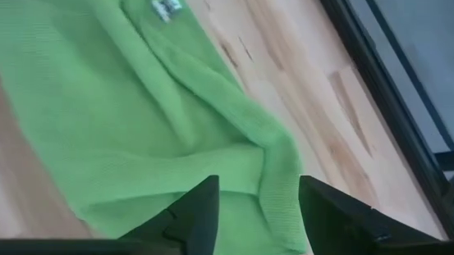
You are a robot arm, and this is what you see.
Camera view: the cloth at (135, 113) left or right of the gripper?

left

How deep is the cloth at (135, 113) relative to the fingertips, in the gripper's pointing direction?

0.116m

